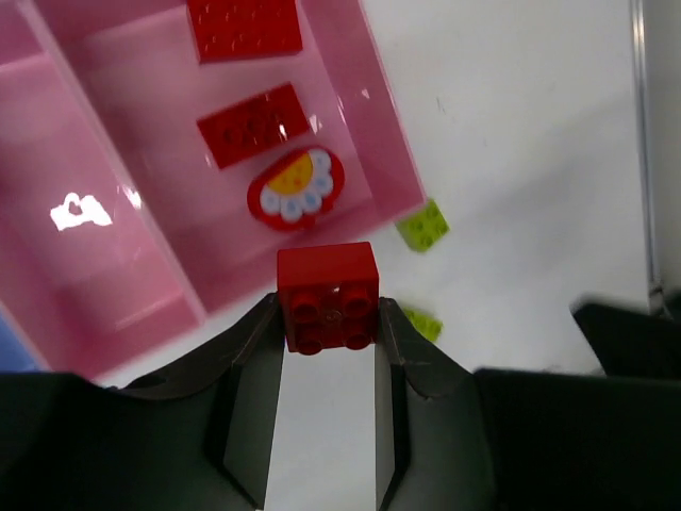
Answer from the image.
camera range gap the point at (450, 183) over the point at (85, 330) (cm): 10
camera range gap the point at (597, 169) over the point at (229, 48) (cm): 17
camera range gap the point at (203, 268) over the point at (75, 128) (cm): 4
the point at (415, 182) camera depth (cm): 26
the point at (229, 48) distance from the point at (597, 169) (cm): 37
